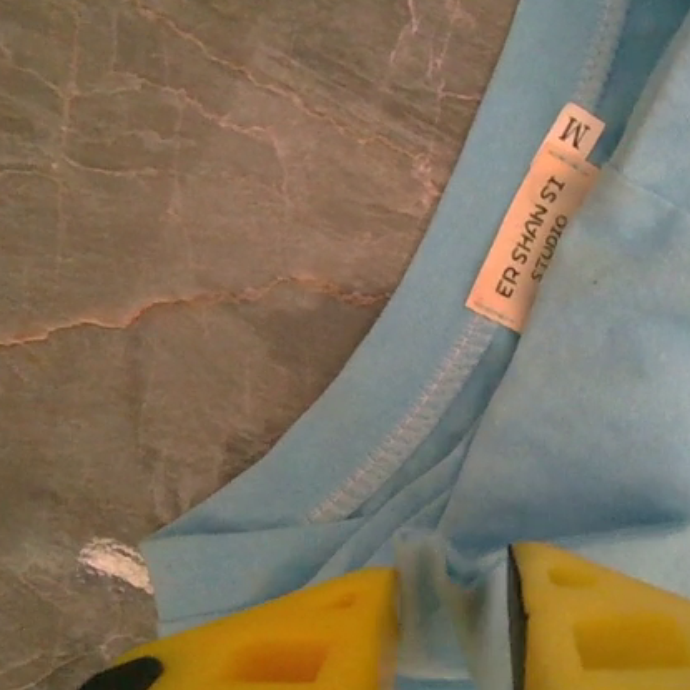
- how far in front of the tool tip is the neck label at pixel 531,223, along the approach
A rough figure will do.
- roughly 3in
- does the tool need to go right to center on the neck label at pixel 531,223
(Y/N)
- Y
